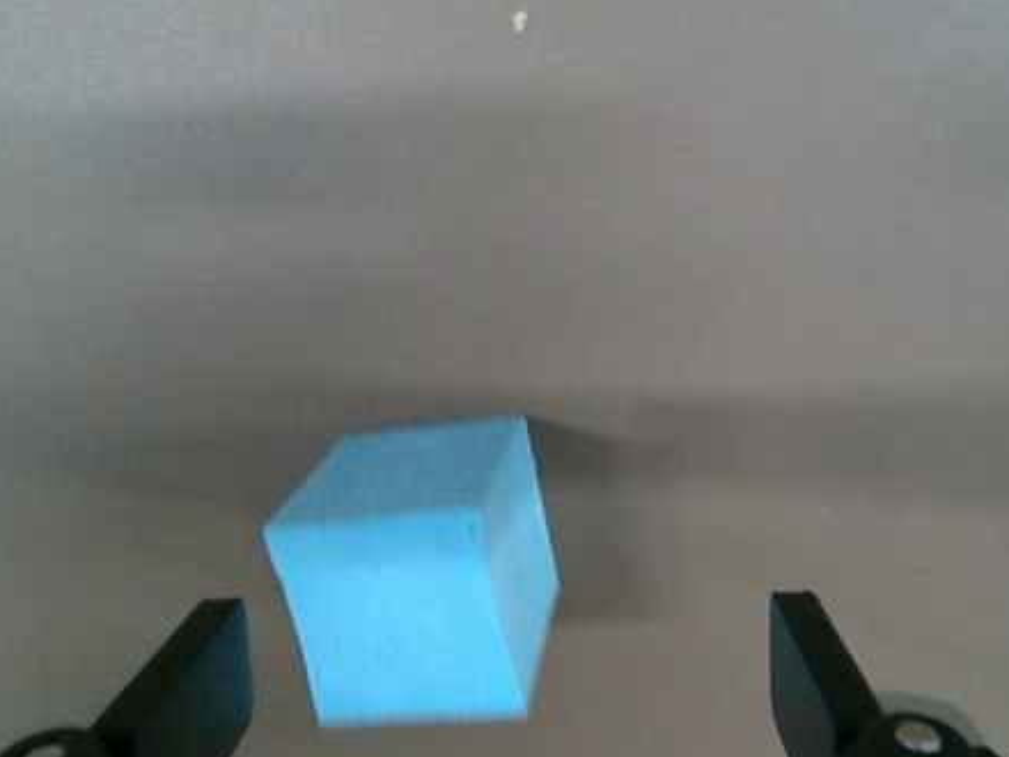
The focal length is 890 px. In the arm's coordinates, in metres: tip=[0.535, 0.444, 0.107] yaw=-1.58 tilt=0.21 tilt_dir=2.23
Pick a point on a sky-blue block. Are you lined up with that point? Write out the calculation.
Sky-blue block: pixel (413, 556)
Spot straight below the gripper: (589, 403)
Offset right in the image ≈ -0.032 m
Offset up in the image ≈ -0.013 m
Image right, in the arm's axes = (cos(yaw), sin(yaw)) = (cos(-1.58), sin(-1.58)) = (-0.009, -1.000)
Image up, in the arm's axes = (-sin(yaw), cos(yaw)) = (1.000, -0.009)
Move = offset right · image right + offset up · image up = -0.032 · (-0.009, -1.000) + (-0.013) · (1.000, -0.009) = (-0.013, 0.032) m
New position = tip + move = (0.535, 0.444) + (-0.013, 0.032) = (0.522, 0.476) m
Length of the move = √((-0.013)² + 0.032²) = 0.035 m
Lined up (within 0.02 m)? 0.035 ≥ 0.02, so no
